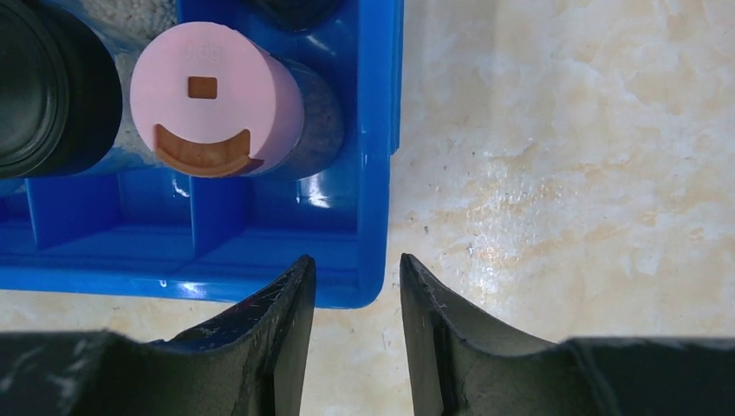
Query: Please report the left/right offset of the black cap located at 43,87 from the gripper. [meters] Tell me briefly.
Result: 0.096 m to the left, roughly.
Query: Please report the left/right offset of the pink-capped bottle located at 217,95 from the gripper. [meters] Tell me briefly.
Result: 0.042 m to the left, roughly.
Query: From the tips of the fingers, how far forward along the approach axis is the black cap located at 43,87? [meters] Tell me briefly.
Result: Around 0.023 m forward.
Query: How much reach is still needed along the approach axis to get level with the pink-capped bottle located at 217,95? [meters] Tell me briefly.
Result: About 0.019 m along the axis.
